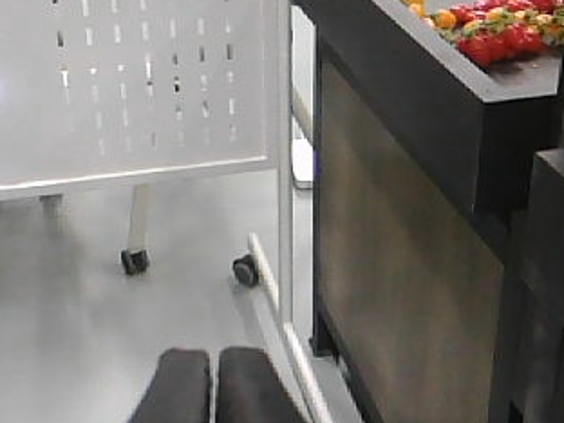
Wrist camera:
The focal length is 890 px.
Query: Estimate, in the real 3D scene, the distance from the surface at x=264, y=161 to the surface at x=201, y=8. [m] No need to be exact.
Result: The straight-line distance between the surface at x=264, y=161 and the surface at x=201, y=8 is 0.3m.
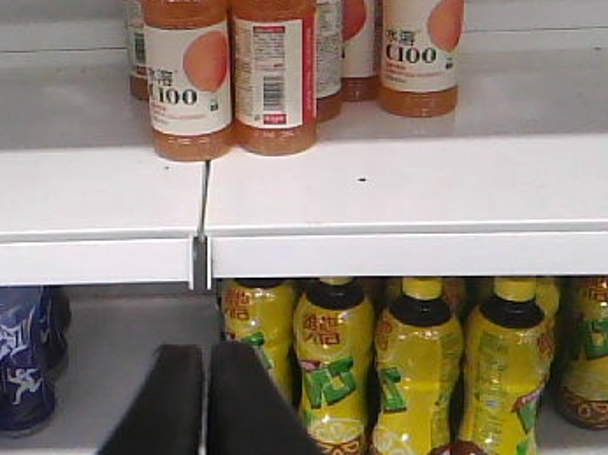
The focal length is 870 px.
Query: Estimate, in the real 3D scene, the distance from the surface at x=443, y=438 to the surface at x=30, y=454. [m] No need to be exact.
Result: The straight-line distance between the surface at x=443, y=438 and the surface at x=30, y=454 is 0.4m.
